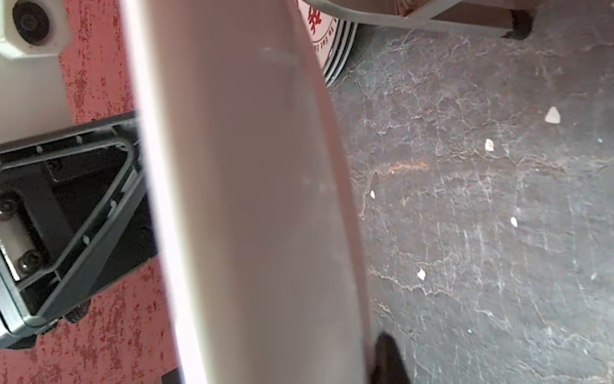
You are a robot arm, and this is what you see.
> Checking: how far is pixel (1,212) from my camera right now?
19.2 centimetres
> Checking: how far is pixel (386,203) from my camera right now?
39.5 centimetres
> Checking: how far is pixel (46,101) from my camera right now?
23.7 centimetres
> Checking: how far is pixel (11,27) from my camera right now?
22.0 centimetres
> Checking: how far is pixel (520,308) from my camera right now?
27.9 centimetres
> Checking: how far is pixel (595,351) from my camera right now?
23.9 centimetres
